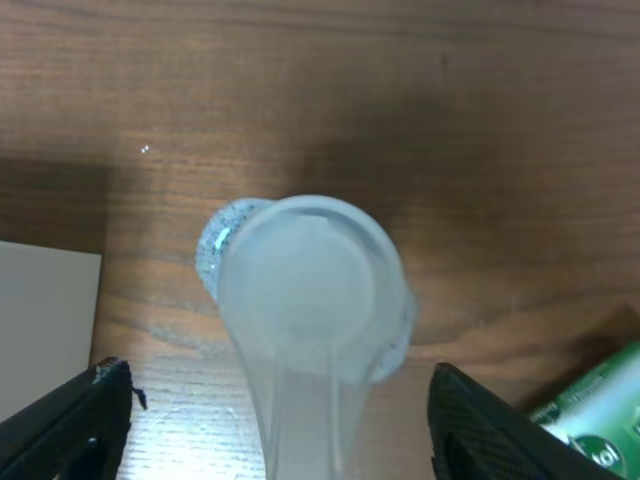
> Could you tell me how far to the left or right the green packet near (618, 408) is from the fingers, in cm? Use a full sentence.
The horizontal offset in the image from the tool tip to the green packet near (618, 408) is 15.9 cm right.
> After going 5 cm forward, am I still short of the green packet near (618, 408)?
yes
